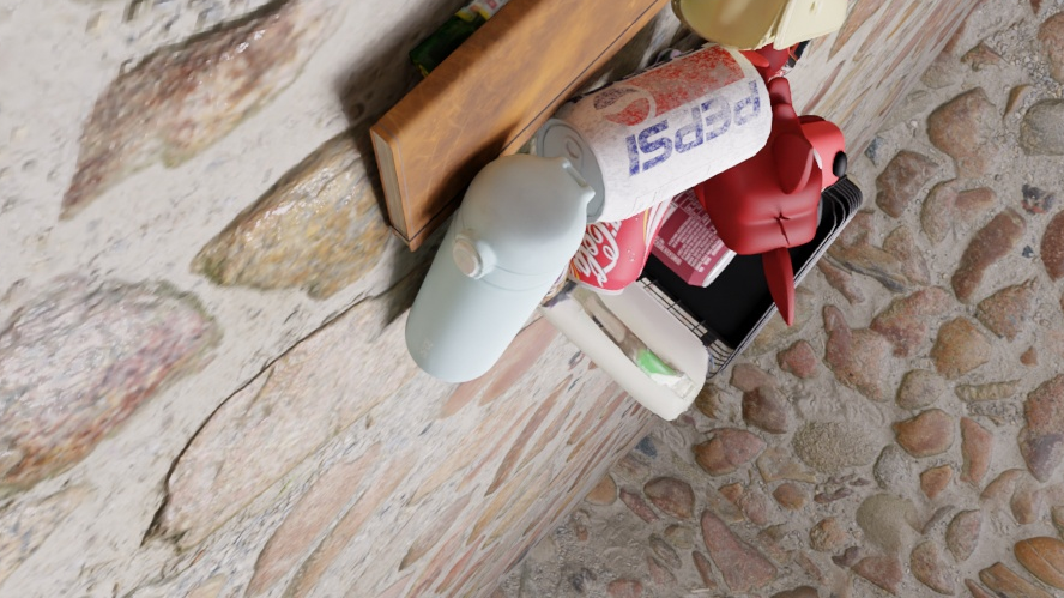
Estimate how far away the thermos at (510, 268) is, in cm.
62.8
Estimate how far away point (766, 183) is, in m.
0.742
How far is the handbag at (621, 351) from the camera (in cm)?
87.8
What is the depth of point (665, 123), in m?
0.633
